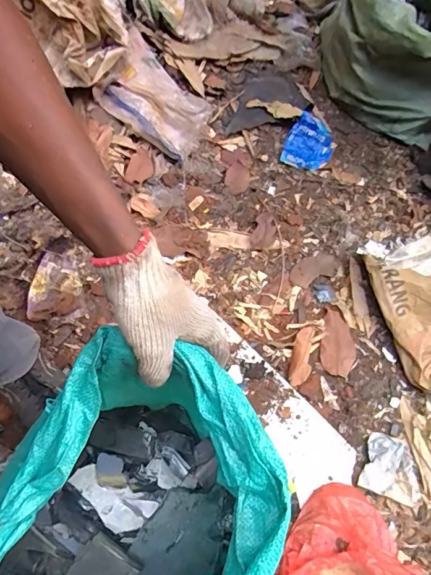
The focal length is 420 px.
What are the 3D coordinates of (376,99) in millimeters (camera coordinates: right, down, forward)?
(418, -482, 1114)

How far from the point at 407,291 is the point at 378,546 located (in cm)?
48.4

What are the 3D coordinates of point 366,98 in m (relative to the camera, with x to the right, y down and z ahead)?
(0.400, -0.493, 1.137)

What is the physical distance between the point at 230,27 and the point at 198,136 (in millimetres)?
427

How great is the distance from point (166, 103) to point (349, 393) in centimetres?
78.1

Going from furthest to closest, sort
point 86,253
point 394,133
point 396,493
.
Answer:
1. point 394,133
2. point 86,253
3. point 396,493

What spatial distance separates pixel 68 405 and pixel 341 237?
2.606 feet

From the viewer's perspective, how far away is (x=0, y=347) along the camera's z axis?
0.611m

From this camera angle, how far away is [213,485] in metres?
0.518

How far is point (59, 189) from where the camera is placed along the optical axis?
12.18 inches

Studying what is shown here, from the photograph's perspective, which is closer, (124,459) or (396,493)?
(124,459)

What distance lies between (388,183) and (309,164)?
20.5 cm

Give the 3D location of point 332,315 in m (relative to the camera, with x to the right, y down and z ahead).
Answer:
(0.257, 0.063, 0.905)

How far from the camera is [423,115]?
42.73 inches

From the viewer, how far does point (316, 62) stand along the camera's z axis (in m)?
1.310

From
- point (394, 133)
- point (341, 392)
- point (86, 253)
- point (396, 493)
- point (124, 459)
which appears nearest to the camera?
point (124, 459)

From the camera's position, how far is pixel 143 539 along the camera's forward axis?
0.482m

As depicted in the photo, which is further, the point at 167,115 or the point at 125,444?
the point at 167,115

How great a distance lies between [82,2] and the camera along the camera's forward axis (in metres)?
0.902

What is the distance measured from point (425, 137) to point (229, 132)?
20.19 inches

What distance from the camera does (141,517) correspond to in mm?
505

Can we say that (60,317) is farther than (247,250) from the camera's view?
No

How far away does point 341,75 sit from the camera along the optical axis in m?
1.187
